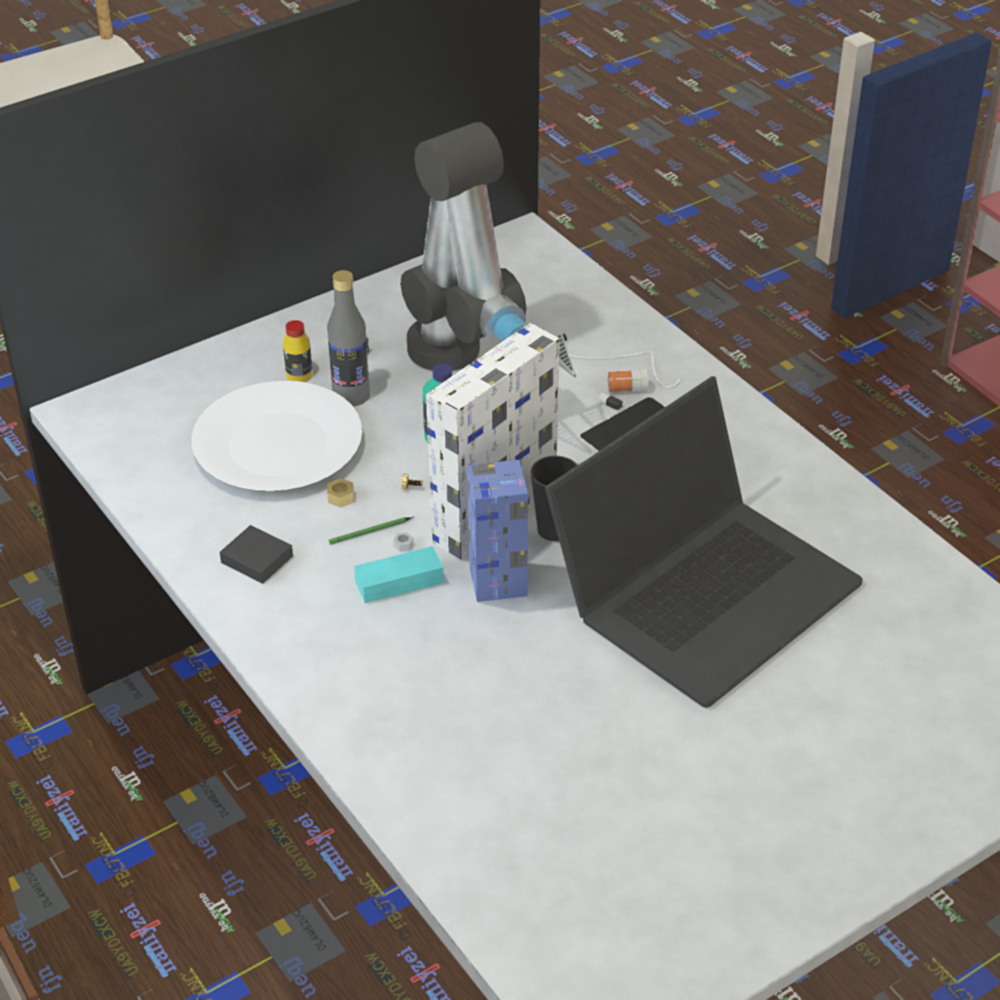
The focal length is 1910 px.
Q1. depth check: the bottle at pixel (347, 344) beyond the surface at (811, 959)? True or false?
A1. True.

Q2. Which is farther away in this picture, the surface at (939, 401) or the plate at pixel (276, 435)?
A2. The surface at (939, 401).

Q3. Give me the depth of the battery at pixel (627, 381).
A3. 3.02 meters.

Q4. distance camera the surface at (585, 583)
A4. 2.64 meters.

Q5. How far are the battery at pixel (627, 381) and the plate at pixel (276, 435) from each other?
A5. 0.56 meters.

Q6. Which object lies further away from the lens, the surface at (648, 508) or the surface at (40, 847)?
A6. The surface at (40, 847).

